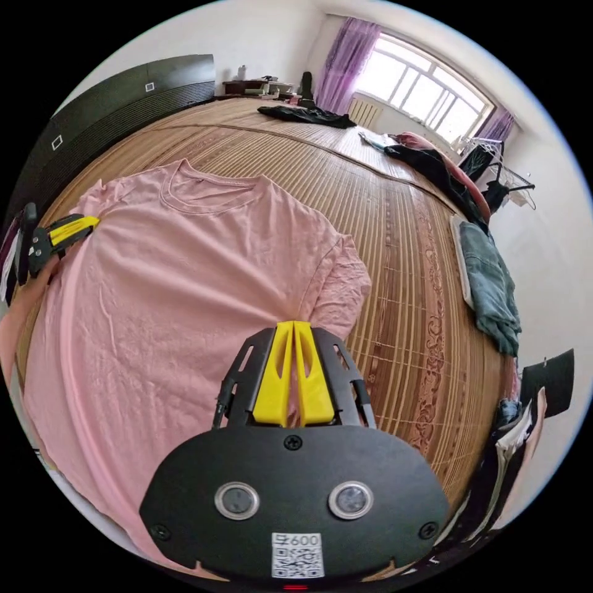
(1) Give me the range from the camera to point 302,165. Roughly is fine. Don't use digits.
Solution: Three hundred sixty-seven millimetres
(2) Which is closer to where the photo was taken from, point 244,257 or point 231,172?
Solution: Point 244,257
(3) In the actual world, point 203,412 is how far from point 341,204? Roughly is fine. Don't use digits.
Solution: Four hundred twenty-seven millimetres
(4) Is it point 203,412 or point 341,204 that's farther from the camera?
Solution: Point 341,204
